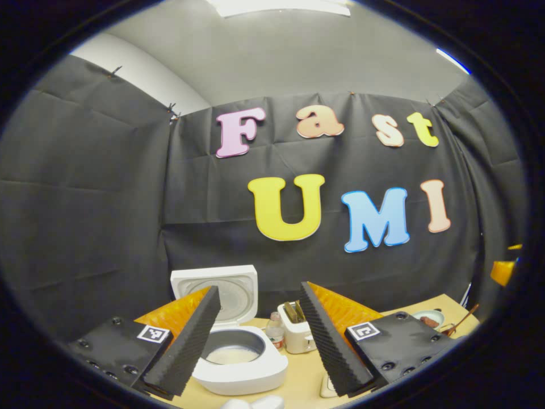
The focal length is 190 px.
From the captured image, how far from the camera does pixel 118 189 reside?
23.97 inches

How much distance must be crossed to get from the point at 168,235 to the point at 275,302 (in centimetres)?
69.2

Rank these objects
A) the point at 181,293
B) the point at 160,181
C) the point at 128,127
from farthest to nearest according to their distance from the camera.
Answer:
1. the point at 160,181
2. the point at 128,127
3. the point at 181,293

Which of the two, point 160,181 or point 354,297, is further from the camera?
point 160,181

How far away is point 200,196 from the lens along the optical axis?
0.881 meters

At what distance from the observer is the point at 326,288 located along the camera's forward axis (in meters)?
0.751

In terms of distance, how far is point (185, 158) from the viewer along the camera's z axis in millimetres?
936

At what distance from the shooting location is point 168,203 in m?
0.891

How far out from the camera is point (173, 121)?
100.9 cm

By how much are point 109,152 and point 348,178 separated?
1.131 meters

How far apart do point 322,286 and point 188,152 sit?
42.93 inches

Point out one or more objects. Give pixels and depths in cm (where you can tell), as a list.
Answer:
- white toaster (296, 335): 42.1 cm
- white rice cooker (239, 372)

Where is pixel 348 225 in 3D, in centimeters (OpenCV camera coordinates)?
(34.8, 10.5, 76.8)

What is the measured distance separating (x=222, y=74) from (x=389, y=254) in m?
2.753

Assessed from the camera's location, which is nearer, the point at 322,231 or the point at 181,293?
the point at 181,293

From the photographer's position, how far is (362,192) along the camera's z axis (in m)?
0.762

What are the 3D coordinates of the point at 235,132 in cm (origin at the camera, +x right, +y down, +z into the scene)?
(-19.8, -46.2, 92.6)

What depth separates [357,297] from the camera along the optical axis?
712mm
